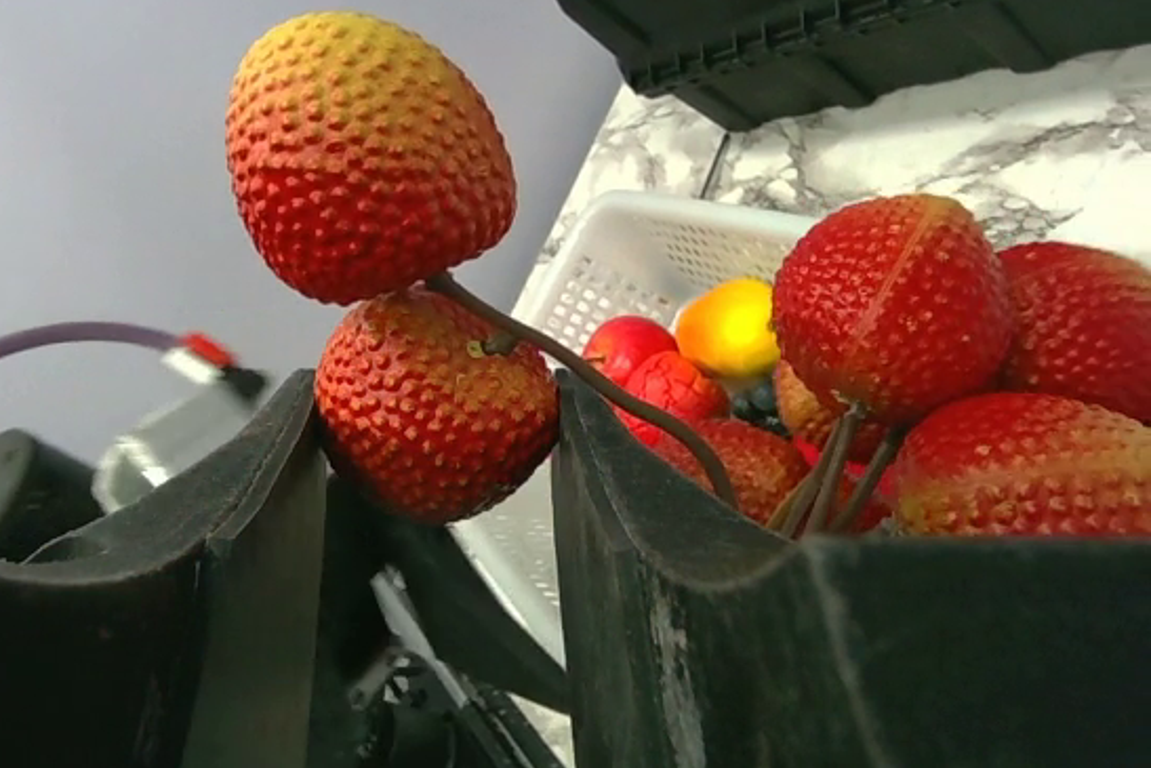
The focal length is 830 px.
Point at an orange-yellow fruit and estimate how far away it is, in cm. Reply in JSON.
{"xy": [373, 175], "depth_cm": 10.5}
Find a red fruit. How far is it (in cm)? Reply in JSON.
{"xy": [438, 428], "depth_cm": 11.2}
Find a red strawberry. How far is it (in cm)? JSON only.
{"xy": [891, 308], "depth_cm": 17.6}
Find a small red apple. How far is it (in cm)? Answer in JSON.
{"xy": [626, 339], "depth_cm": 56.4}
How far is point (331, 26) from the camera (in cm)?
10.7
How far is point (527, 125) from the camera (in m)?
0.918
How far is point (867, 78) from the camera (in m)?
0.550
